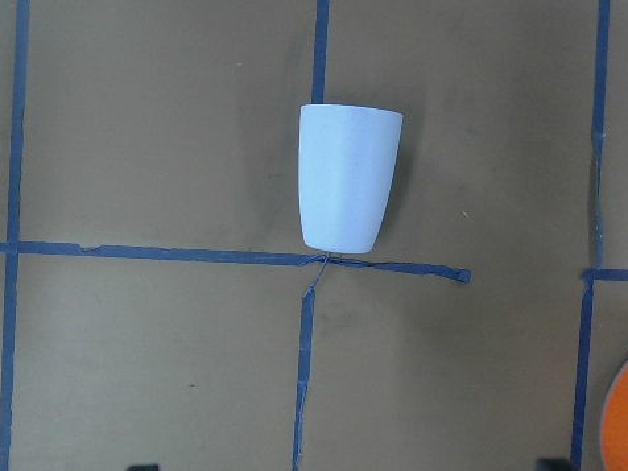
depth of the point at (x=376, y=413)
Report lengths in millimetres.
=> Close to 519 mm.
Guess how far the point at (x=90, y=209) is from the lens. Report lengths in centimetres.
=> I'd estimate 50.3 cm.
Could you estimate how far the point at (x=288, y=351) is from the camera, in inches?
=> It's 20.3 in away.
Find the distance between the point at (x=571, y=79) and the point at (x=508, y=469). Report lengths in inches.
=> Just about 13.3 in.
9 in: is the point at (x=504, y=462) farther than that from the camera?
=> Yep.
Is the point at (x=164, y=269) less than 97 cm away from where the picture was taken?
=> Yep.
